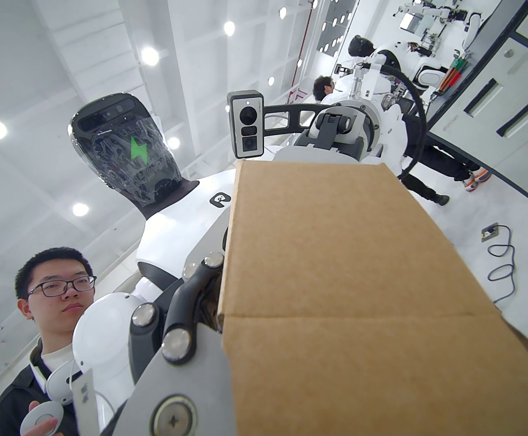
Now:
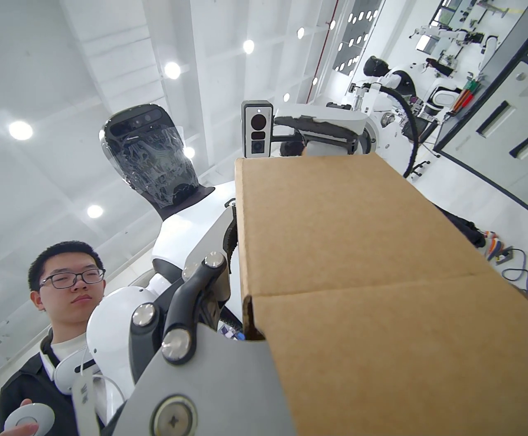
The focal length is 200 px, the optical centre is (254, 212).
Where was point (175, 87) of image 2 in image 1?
[154, 74]
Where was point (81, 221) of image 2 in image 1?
[67, 221]
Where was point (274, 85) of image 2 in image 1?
[258, 68]
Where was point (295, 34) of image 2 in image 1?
[277, 14]
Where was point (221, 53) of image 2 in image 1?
[201, 35]
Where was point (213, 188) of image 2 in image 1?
[197, 182]
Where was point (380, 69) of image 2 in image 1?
[365, 49]
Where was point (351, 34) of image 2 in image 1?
[334, 13]
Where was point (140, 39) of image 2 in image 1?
[114, 25]
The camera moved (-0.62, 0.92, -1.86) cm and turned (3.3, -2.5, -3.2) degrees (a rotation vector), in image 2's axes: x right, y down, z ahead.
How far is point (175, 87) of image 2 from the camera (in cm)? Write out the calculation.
Match in image 1: (154, 74)
Lens distortion: too large to triangulate
Depth ≈ 398.7 cm
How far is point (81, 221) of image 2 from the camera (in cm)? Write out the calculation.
Match in image 1: (67, 221)
Lens distortion: small
Without the rotation = (67, 221) rotated by (-3.3, 2.5, 3.2) degrees = (82, 222)
Disparity in x = 82 - 81 = 1 px, too small to triangulate
Depth ≈ 405.9 cm
